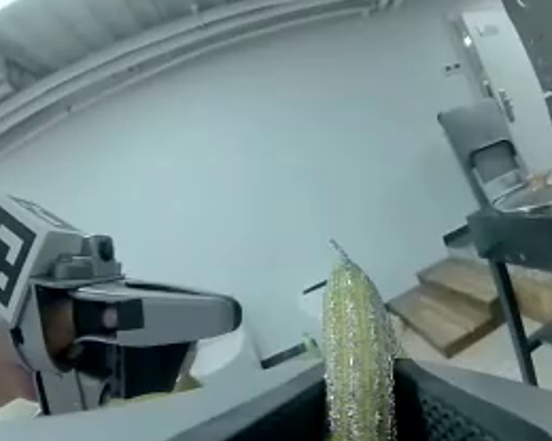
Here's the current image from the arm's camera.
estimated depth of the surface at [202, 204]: 2.5 m.
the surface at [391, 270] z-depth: 2.5 m.
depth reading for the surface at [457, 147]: 2.3 m.
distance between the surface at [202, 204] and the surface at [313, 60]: 1.5 m.
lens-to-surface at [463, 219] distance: 2.5 m.
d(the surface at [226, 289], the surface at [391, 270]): 1.3 m.
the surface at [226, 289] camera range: 2.5 m.
